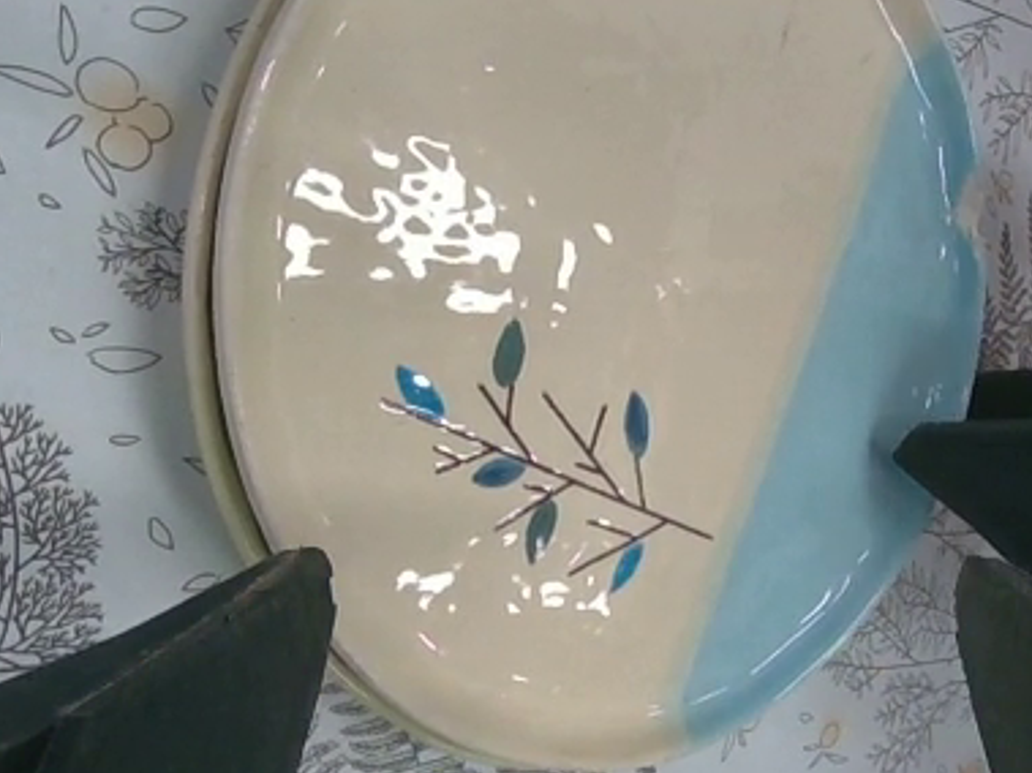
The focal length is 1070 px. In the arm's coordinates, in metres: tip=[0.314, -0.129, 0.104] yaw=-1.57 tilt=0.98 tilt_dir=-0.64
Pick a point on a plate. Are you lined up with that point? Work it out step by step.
Plate: pixel (597, 276)
Going straight down, the gripper lands at: (396, 504)
Gap right in the image ≈ 0.047 m
Gap up in the image ≈ 0.043 m
Image right, in the arm's axes = (cos(yaw), sin(yaw)) = (cos(-1.57), sin(-1.57)) = (0.001, -1.000)
Image up, in the arm's axes = (-sin(yaw), cos(yaw)) = (1.000, 0.001)
Move = gap right · image right + gap up · image up = 0.047 · (0.001, -1.000) + 0.043 · (1.000, 0.001) = (0.043, -0.047) m
Goal = tip + move = (0.314, -0.129) + (0.043, -0.047) = (0.357, -0.176) m
Distance to move = √(0.043² + (-0.047)²) = 0.064 m
Lined up (within 0.02 m)? 0.064 ≥ 0.02, so no
